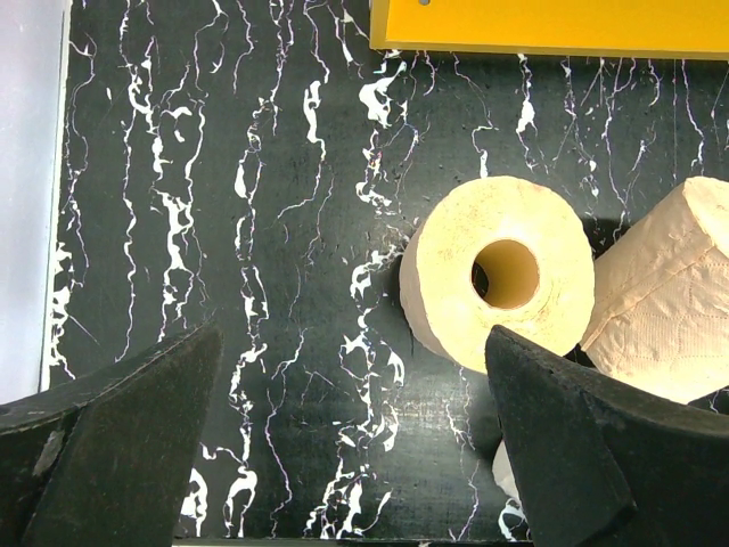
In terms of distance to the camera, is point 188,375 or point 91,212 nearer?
point 188,375

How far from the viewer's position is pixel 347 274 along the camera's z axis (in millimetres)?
359

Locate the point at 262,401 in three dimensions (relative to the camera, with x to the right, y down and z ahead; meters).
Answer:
(-0.074, 0.099, 0.353)

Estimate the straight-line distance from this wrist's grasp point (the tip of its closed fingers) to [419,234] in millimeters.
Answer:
122

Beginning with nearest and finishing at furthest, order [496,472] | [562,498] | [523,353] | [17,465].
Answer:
[17,465]
[562,498]
[523,353]
[496,472]

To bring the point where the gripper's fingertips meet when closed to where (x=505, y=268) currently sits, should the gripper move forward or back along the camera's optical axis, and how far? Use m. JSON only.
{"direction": "forward", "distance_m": 0.151}

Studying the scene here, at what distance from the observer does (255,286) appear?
0.357 meters

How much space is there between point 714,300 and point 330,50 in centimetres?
32.1

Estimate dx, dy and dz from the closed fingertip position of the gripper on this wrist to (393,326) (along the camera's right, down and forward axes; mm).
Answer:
(32, 21, 208)

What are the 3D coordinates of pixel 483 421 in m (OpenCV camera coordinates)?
(0.101, 0.115, 0.353)

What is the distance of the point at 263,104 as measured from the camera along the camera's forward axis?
0.366 metres

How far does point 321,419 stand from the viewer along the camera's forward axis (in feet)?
1.156

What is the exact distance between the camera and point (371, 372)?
0.355 m

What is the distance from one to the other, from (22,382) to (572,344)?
40.4 cm

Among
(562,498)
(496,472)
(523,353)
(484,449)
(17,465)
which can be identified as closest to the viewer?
(17,465)

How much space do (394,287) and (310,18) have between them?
9.26 inches

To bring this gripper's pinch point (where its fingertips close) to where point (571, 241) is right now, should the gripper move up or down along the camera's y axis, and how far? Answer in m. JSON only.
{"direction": "up", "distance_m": 0.039}

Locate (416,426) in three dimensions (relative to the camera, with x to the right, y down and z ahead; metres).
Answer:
(0.048, 0.119, 0.353)

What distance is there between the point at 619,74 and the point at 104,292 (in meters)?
0.461

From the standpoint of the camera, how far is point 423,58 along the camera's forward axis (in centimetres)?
36.9

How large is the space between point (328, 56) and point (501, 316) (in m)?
0.258

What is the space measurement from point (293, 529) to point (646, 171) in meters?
0.407

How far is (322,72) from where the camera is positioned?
1.207ft

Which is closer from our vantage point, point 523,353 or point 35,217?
point 523,353

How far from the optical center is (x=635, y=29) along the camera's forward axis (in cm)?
36.3

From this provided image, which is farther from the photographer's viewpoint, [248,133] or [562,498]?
[248,133]

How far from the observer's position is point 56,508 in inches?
2.77
